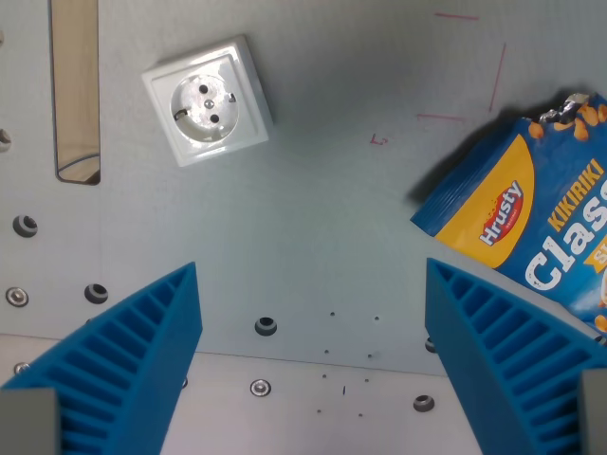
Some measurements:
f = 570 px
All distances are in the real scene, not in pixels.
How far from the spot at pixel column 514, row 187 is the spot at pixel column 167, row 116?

~9.3 inches

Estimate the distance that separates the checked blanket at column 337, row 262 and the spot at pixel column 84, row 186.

no checked blanket in view

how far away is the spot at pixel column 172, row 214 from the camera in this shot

~17.0 inches

